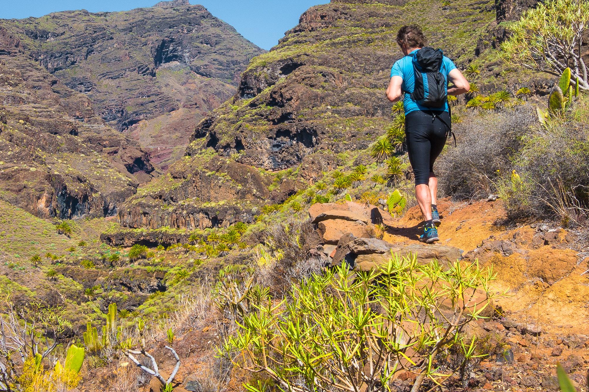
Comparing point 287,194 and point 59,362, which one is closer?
point 59,362

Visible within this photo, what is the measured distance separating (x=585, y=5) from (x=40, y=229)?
267 ft

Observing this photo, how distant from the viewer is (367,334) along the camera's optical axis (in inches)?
104

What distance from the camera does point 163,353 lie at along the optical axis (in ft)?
20.0

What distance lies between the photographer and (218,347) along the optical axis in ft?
15.8

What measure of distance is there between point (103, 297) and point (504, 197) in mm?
54243

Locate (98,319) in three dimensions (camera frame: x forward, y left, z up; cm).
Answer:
(4792, 1700, -1055)

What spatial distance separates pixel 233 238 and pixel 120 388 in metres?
11.6

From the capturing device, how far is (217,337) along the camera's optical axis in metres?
5.63

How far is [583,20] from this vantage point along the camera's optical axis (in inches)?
392

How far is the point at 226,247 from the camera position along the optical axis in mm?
15157

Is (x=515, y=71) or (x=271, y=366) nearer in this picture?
(x=271, y=366)

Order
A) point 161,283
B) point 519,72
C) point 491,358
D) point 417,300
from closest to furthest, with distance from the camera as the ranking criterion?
point 417,300 → point 491,358 → point 519,72 → point 161,283

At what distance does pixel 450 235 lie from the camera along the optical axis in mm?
6325

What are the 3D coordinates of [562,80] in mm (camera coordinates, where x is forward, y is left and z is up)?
(7640, -3731, 1633)

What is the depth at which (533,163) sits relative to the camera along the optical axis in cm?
557

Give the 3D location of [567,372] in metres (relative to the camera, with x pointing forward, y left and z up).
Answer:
(3.22, -1.54, -0.99)

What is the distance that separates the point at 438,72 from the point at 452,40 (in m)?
62.6

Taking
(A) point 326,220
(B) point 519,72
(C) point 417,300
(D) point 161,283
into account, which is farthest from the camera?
(D) point 161,283

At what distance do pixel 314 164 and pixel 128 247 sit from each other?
30.2 m

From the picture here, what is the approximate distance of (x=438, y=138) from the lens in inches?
211

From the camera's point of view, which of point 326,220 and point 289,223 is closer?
point 326,220

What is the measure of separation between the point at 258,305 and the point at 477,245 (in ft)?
8.64
